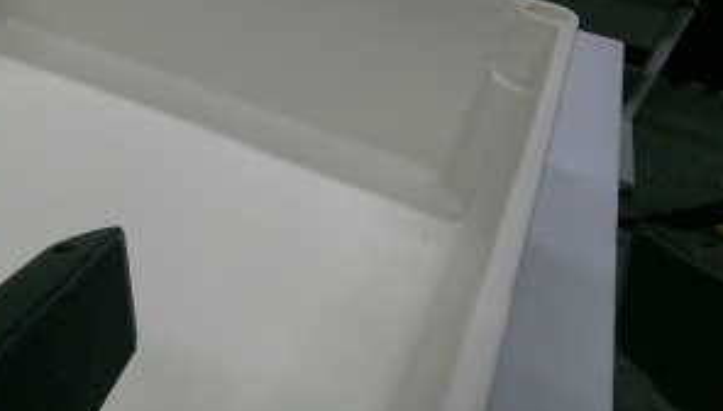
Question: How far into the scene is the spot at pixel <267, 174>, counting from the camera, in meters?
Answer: 0.219

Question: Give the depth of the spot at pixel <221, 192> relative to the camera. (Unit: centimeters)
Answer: 20.6

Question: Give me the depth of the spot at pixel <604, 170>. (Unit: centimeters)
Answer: 27.4

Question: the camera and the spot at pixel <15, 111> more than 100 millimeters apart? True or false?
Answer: True

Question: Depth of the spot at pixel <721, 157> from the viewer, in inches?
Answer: 73.7

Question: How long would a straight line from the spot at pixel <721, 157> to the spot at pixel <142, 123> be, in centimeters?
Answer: 210.9

